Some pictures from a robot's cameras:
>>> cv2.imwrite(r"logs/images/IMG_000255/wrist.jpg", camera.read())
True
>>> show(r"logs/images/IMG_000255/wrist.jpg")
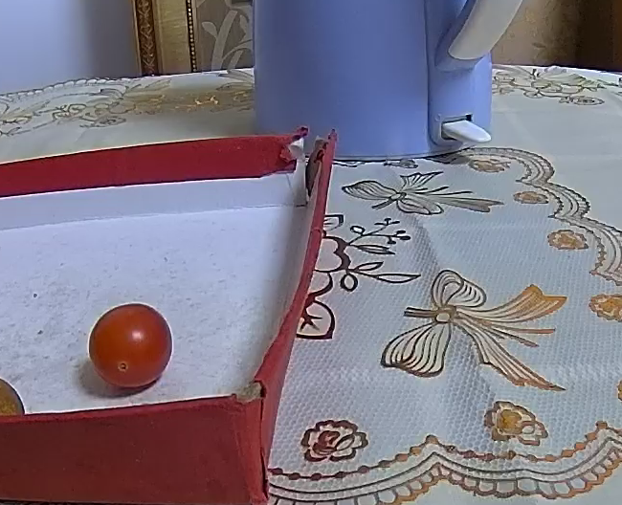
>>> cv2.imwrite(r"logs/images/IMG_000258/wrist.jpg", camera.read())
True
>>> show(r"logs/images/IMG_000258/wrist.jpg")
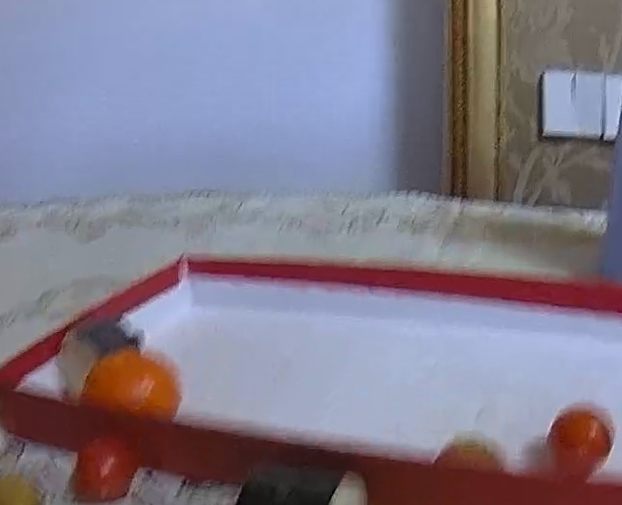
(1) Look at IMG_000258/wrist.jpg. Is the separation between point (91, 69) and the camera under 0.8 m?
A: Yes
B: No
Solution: B
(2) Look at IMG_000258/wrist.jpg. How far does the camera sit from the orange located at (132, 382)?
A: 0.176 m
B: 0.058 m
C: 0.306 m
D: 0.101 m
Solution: C
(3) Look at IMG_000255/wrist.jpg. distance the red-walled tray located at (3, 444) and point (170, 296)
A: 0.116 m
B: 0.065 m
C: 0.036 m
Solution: A
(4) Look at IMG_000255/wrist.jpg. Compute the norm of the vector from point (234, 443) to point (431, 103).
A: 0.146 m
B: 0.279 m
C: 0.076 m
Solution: B
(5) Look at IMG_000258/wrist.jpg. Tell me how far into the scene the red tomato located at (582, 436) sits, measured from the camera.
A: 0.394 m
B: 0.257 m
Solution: B
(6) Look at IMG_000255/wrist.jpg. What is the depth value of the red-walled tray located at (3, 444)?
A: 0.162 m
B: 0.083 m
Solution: A
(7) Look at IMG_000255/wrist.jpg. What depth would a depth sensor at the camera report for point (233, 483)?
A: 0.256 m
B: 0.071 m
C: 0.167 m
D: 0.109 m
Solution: C
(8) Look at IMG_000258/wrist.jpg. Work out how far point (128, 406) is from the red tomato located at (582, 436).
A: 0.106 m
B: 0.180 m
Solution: B
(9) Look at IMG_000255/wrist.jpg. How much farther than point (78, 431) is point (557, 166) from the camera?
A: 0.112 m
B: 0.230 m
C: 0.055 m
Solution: B
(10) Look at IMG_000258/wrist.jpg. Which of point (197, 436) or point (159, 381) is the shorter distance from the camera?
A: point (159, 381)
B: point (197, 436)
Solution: B
